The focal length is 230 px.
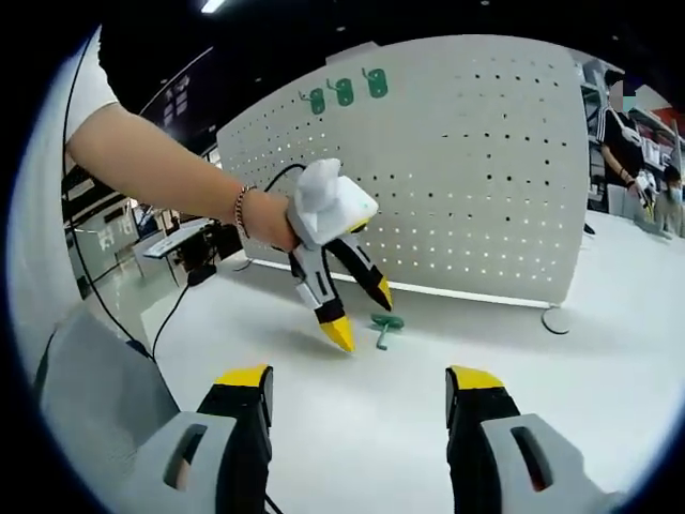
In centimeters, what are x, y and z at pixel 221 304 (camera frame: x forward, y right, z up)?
(40.4, -27.7, -8.5)

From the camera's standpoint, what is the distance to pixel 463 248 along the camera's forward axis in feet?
0.93

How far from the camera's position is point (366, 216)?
0.21 metres

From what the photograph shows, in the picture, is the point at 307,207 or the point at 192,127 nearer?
the point at 307,207

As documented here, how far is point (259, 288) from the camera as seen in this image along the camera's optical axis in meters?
0.44

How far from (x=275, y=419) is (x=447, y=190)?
1.087 feet

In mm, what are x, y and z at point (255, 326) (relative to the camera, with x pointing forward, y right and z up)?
(331, -162, -101)

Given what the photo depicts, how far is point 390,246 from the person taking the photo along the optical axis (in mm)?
344

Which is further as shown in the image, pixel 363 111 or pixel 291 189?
pixel 291 189

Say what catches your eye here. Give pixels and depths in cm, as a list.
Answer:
- hook assembly (383, 324): 29.2 cm
- pegboard (482, 182): 23.3 cm

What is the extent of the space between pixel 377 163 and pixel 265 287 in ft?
1.07

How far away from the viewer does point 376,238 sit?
0.35 meters

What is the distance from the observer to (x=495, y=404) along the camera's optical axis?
64 mm

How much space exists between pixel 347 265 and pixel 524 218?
24.0 centimetres

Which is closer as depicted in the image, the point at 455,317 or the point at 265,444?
the point at 265,444

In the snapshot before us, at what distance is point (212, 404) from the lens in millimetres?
62

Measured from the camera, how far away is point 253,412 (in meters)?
0.06

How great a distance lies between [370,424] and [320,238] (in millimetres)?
185
